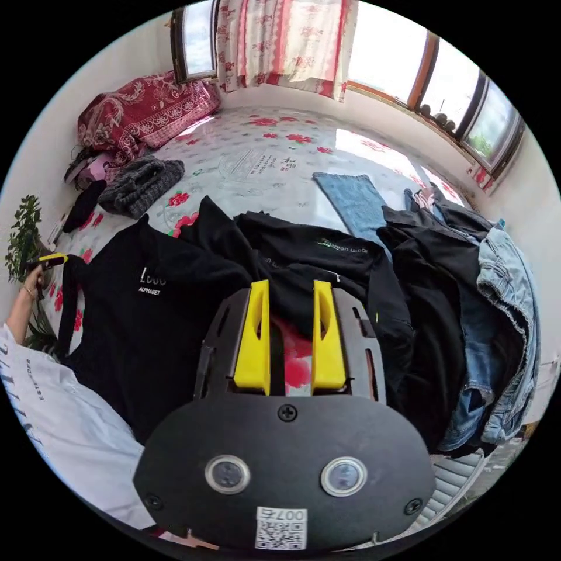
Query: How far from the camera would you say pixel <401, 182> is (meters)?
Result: 0.709
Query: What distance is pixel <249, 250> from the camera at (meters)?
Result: 0.382
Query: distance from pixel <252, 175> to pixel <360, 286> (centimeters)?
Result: 59.4
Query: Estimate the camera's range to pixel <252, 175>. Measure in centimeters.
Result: 58.8
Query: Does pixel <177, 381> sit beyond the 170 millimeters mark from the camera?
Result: Yep.
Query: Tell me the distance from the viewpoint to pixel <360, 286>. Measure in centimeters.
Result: 38.6
